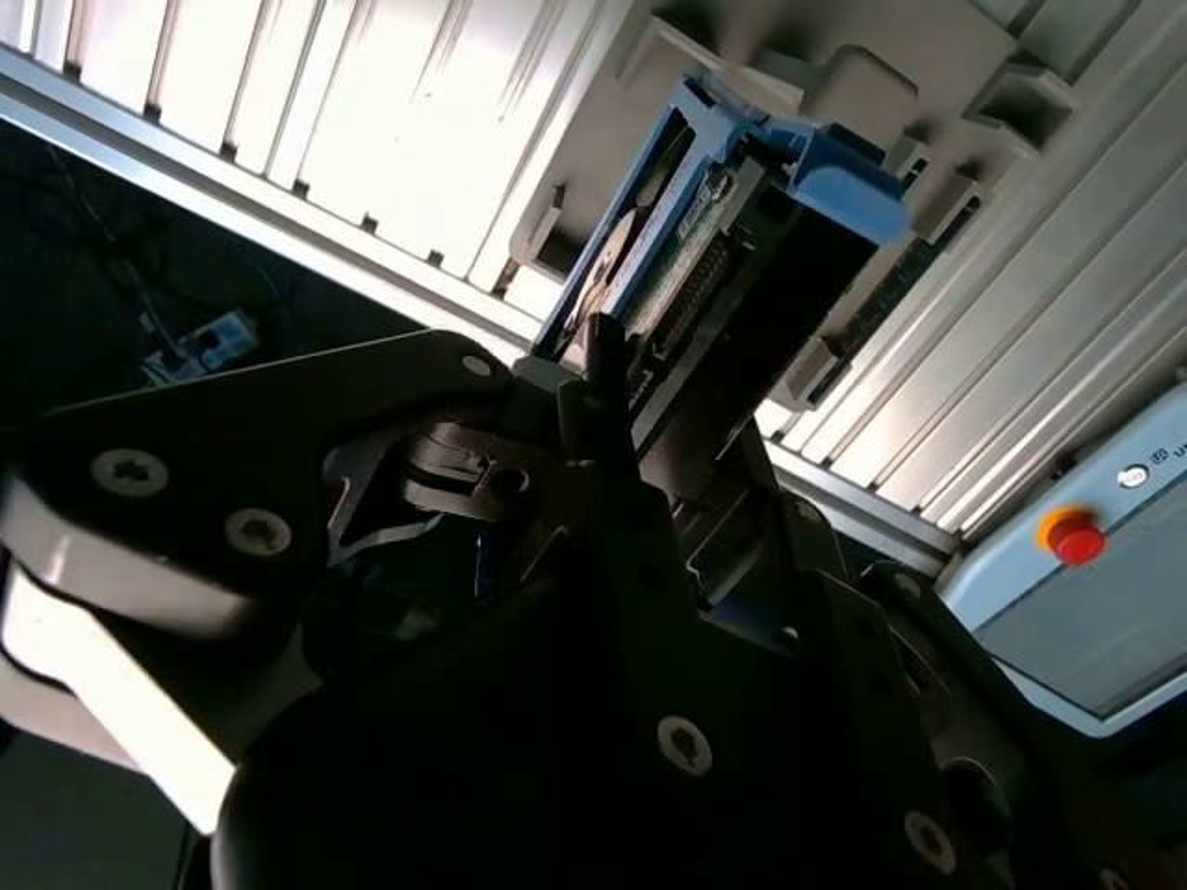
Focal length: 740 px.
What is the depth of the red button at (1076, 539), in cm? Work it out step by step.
Physical size ≈ 2.9 cm
Edges: (1055, 556), (1095, 526)
Size in pixels = √((1095 − 1055)² + (556 − 526)²) = 50 px
Distance from the camera = focal length × physical size ÷ size in pixels = 740 × 2.9 ÷ 50 = 42.9 cm
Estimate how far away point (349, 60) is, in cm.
36.2
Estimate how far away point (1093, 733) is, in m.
0.57
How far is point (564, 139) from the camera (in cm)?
37.8
